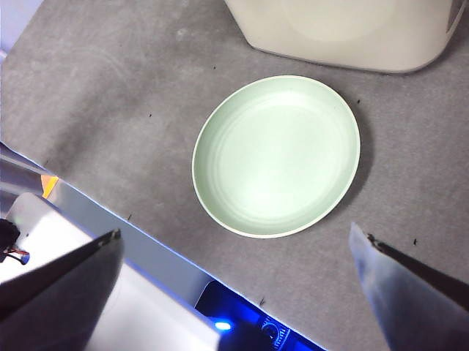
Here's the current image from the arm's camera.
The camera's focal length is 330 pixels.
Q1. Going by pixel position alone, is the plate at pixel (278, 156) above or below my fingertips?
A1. above

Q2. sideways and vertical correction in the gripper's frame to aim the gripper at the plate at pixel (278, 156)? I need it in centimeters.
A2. 4.7 cm to the right; 5.1 cm down

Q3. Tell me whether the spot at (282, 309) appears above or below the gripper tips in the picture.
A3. below

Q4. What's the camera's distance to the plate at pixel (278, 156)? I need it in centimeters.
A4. about 39.6 cm

